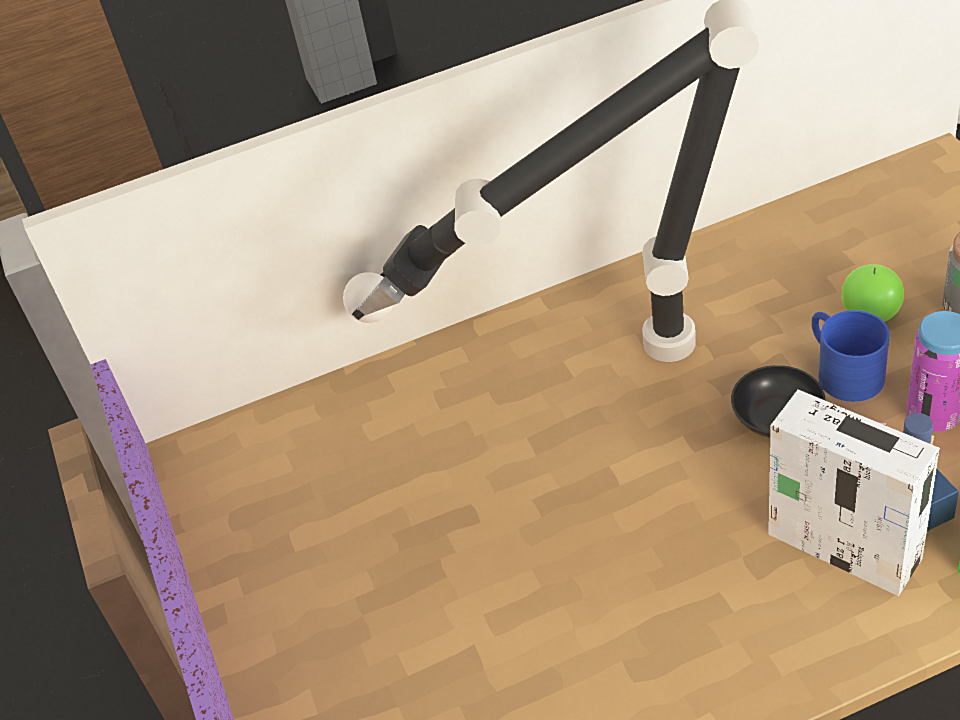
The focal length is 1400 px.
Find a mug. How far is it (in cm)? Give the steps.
Location: (852, 341)
Opposite edges: (849, 310), (852, 401)
Apparent span = sqrt((852 - 849)^2 + (401 - 310)^2) = 91 px
Actual span: about 11.7 cm
Distance = focal length * actual span / apparent span = 1400 * 11.7 / 91 = 180.0 cm
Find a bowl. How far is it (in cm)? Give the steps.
Location: (769, 395)
Opposite edges: (738, 418), (807, 373)
Apparent span = sqrt((807 - 738)^2 + (418 - 373)^2) = 82 px
Actual span: about 10.9 cm
Distance = focal length * actual span / apparent span = 1400 * 10.9 / 82 = 186.1 cm
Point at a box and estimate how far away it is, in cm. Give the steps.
Location: (850, 490)
Opposite edges: (770, 460), (926, 525)
Apparent span = sqrt((926 - 770)^2 + (525 - 460)^2) = 169 px
Actual span: about 18.2 cm
Distance = focal length * actual span / apparent span = 1400 * 18.2 / 169 = 150.8 cm
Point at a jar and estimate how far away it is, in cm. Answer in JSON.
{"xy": [937, 370], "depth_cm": 165.9}
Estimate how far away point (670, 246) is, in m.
1.75
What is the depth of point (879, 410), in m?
1.78
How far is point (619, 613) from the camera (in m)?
1.62
